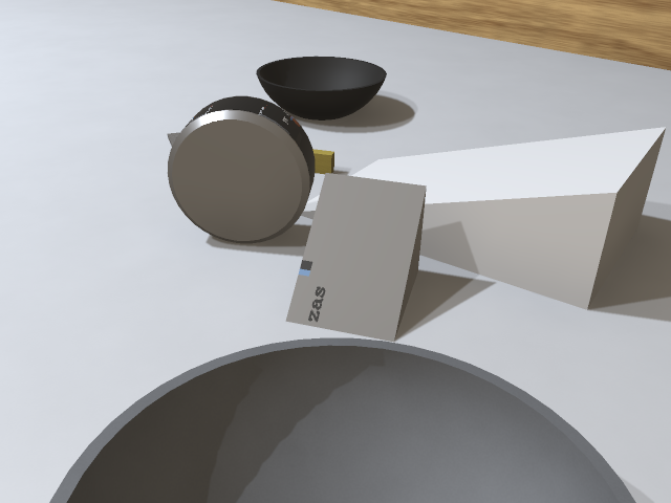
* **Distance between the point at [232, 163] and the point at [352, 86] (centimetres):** 31.2 cm
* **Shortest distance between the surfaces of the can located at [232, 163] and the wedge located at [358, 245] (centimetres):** 1.4 cm
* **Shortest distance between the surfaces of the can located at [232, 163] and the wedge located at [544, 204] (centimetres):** 1.6 cm
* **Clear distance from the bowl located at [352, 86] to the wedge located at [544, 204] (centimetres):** 7.8 cm
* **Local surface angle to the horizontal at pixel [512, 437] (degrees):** 62°
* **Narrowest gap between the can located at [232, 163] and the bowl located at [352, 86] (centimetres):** 17.5 cm
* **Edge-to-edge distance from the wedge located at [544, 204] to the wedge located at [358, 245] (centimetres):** 1.9 cm
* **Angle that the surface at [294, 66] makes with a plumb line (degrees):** 25°
